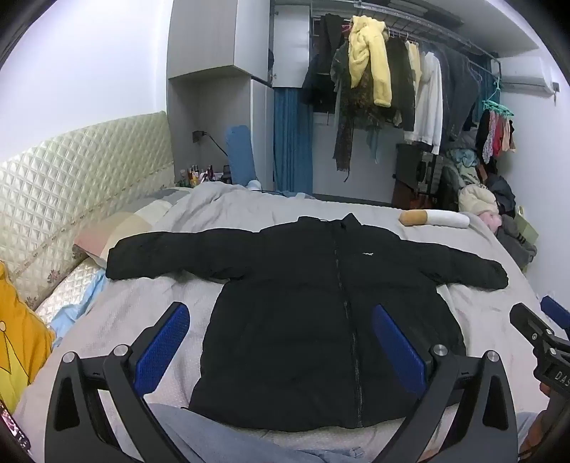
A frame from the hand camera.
Q: Note to self: check how much farther the cigarette-shaped cushion near (433, 218) is from the camera than the pastel pillow near (107, 232). Roughly is fine.
A: 8 in
Q: Note to self: check how much farther the surface at (222, 105) is from the camera than the bed near (221, 214). Roughly is fine.
A: 17 in
Q: Note to self: check how much farther the surface at (306, 180) is from the camera than the surface at (450, 297). Roughly is fine.
A: 75 in
Q: Note to self: check how much farther the surface at (175, 171) is from the camera than the surface at (315, 329). Roughly is fine.
A: 36 in
